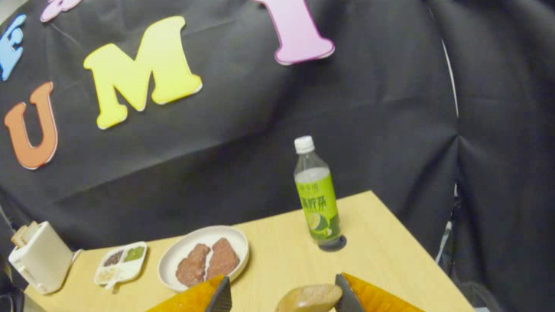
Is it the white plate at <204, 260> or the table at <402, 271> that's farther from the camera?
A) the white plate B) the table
A) the white plate
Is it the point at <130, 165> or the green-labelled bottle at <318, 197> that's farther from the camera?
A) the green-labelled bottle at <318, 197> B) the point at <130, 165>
B) the point at <130, 165>
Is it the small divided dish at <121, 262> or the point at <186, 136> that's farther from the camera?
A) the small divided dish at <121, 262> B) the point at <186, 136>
B) the point at <186, 136>
